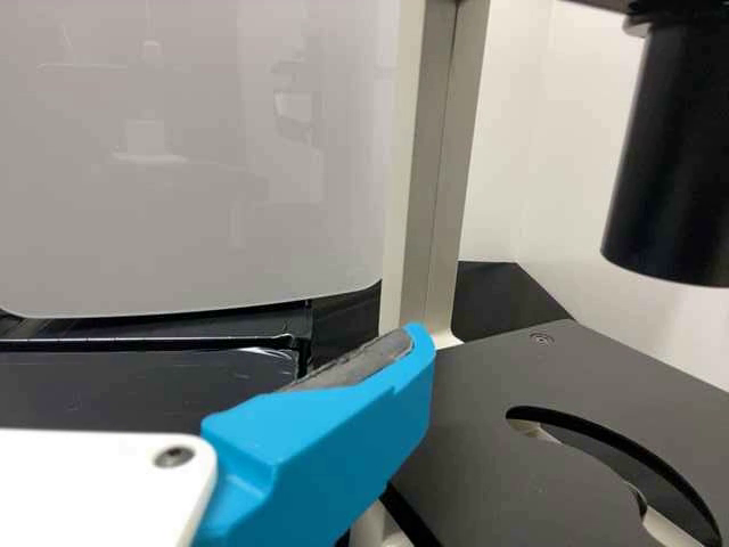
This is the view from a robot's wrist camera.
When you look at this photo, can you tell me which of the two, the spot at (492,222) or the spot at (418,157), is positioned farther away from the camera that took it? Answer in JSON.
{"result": "spot at (492,222)"}
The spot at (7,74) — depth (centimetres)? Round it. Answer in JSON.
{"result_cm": 33}
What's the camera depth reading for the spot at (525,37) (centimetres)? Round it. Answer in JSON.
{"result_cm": 74}
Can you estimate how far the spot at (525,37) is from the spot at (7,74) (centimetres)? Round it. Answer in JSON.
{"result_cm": 65}
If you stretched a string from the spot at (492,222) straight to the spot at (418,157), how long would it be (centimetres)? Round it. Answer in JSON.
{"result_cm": 59}
